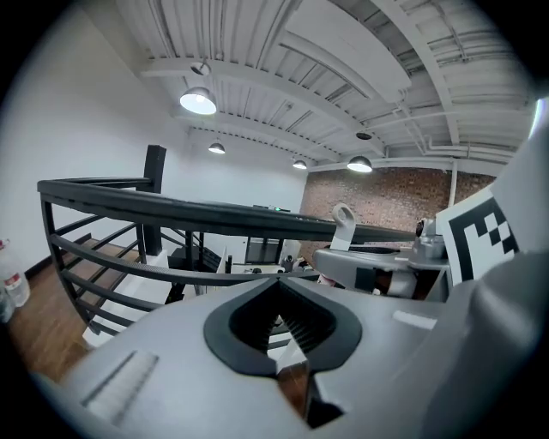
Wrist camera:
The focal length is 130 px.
distance between the surface at [267, 140] and the surface at [292, 230]: 17.9 ft.
depth to the surface at [262, 201]: 18.9 ft.
distant one of the surface at [292, 230], the surface at [231, 150]: The surface at [231, 150].
straight-line distance the surface at [231, 150] to the surface at [272, 221]: 18.1 ft.
camera range to the surface at [267, 140]: 15.8 ft.
